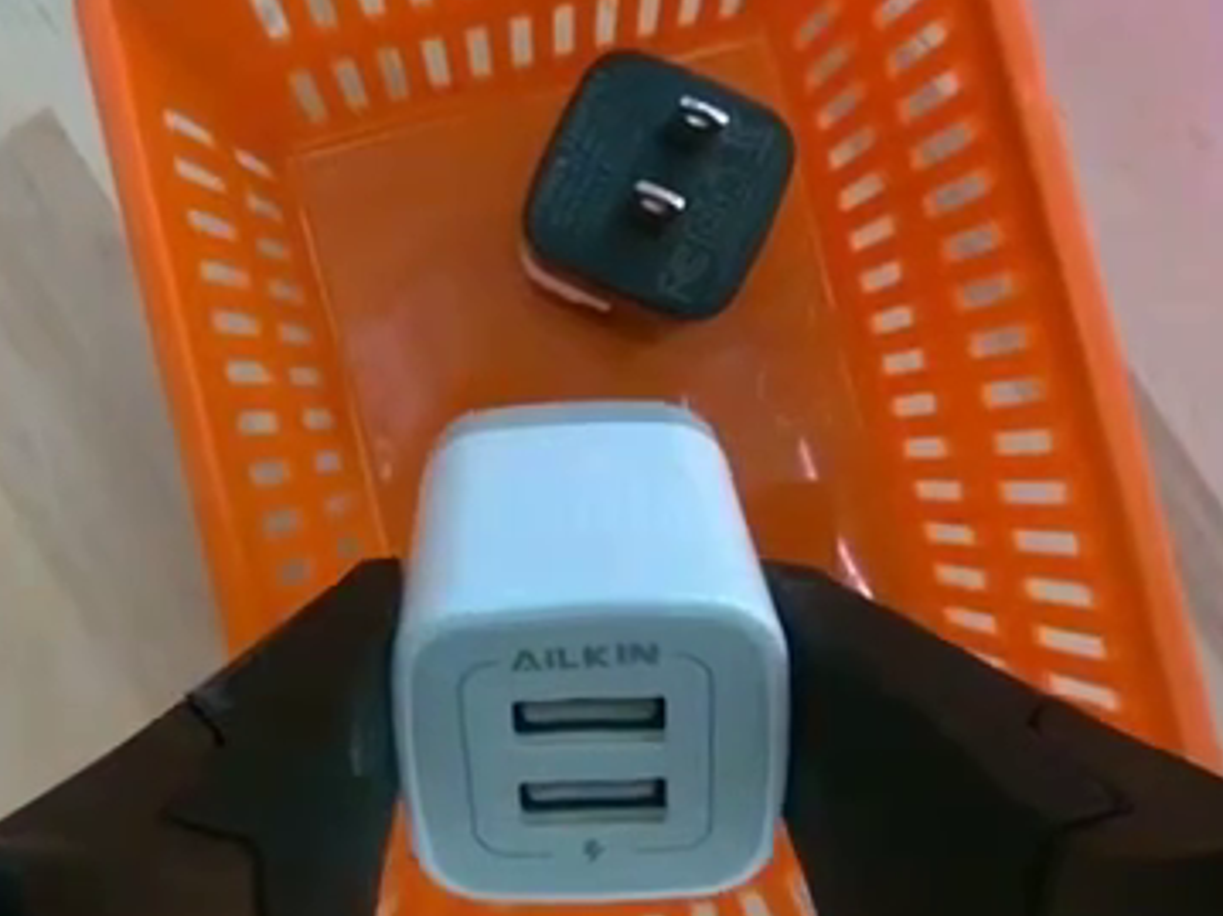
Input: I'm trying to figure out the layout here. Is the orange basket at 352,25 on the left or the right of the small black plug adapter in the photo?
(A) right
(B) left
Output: (B)
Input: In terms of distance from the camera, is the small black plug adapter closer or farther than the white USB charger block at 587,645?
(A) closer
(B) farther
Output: (B)
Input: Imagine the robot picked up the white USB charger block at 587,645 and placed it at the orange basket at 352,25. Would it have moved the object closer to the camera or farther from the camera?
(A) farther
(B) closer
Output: (A)
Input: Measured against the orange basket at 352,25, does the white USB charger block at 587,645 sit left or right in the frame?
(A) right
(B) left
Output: (A)
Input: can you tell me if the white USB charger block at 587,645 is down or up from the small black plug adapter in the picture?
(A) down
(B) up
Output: (A)
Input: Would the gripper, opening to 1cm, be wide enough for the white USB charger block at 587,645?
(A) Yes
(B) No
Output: (B)
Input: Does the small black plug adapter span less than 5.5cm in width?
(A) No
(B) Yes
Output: (B)
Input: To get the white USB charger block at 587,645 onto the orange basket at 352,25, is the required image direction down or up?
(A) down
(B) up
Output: (B)
